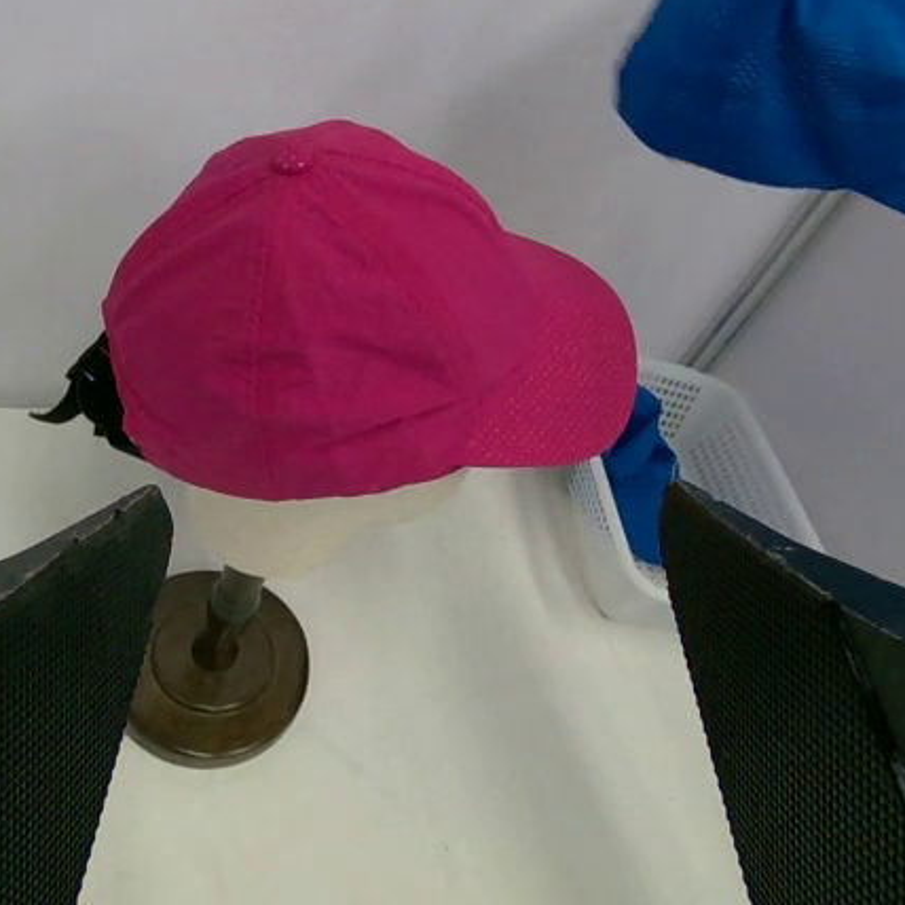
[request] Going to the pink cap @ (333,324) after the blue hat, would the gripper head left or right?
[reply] left
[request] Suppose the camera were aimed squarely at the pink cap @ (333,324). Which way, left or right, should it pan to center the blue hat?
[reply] right
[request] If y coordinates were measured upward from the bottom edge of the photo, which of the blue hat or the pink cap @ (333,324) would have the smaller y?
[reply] the pink cap
